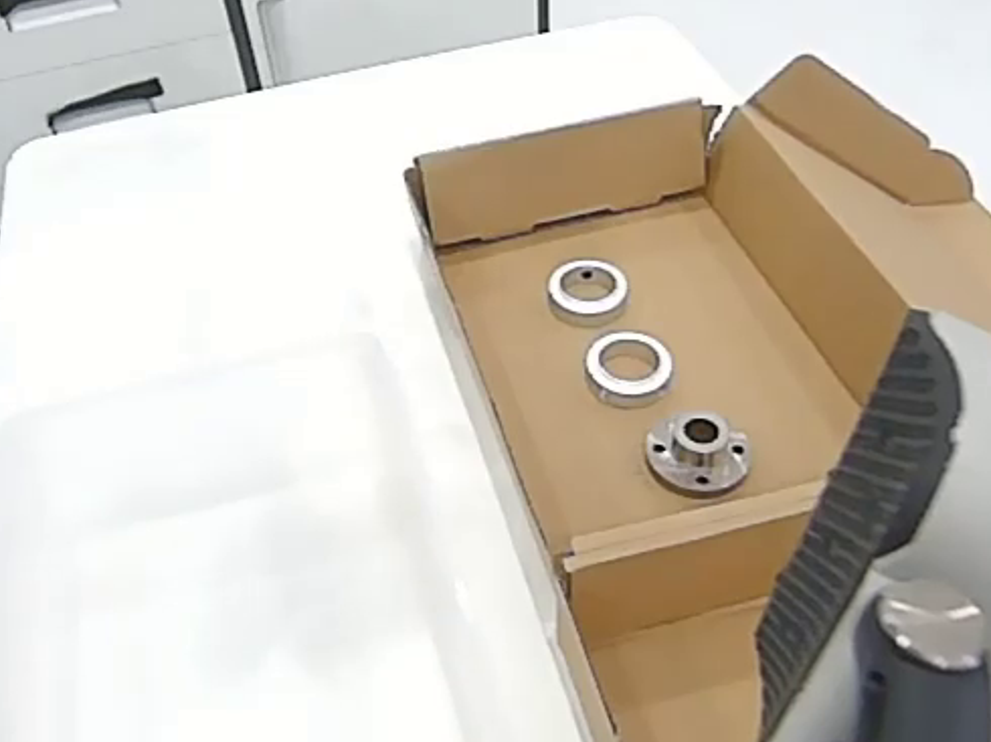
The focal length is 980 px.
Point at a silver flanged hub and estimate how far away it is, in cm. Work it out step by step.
Pixel: (698, 455)
Edges: (646, 452), (749, 452)
Span in pixels = 749 - 646 = 103 px
True span ≈ 5.6 cm
Distance = focal length × true span / span in pixels = 980 × 5.6 / 103 = 53.3 cm
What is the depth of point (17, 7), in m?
1.063
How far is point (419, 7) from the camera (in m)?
1.138
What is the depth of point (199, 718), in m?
0.458
